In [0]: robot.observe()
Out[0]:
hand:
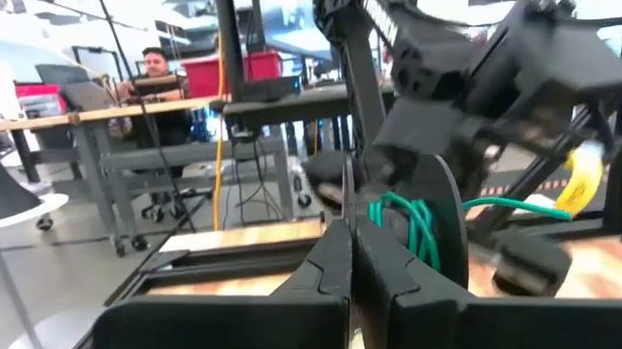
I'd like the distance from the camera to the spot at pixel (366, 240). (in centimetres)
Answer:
8.5
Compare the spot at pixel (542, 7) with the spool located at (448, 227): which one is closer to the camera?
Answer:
spool located at (448, 227)
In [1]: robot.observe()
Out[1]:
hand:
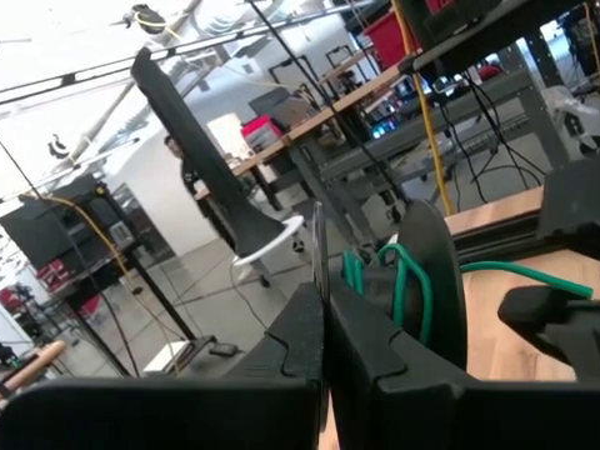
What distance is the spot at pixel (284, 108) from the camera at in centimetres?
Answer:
269.6
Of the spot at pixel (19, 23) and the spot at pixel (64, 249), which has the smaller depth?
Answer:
spot at pixel (64, 249)
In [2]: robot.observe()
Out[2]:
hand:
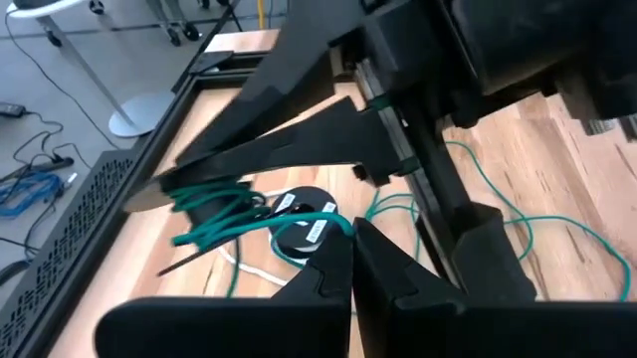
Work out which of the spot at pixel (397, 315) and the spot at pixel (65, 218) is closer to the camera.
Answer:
spot at pixel (397, 315)
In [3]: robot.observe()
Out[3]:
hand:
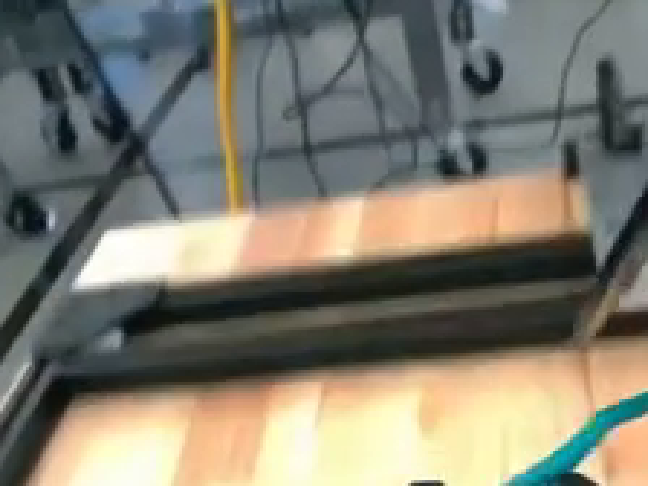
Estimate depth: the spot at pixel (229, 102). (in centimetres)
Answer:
91.6
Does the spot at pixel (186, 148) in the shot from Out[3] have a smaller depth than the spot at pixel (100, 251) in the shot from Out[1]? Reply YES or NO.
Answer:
NO
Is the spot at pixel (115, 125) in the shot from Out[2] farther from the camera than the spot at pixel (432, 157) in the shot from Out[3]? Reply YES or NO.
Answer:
NO
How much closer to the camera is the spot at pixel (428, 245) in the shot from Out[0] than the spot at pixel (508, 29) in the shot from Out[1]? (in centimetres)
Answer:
57.1
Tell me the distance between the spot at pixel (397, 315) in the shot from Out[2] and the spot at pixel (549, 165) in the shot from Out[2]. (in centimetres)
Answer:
36.4
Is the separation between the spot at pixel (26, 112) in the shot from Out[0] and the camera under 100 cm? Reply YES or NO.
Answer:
NO
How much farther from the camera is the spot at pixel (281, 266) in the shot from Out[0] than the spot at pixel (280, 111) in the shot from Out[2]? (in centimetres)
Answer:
37.3
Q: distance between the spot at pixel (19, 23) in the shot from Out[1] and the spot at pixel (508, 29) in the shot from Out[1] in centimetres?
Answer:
386.6
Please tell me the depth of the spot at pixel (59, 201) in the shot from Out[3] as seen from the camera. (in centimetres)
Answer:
265.8
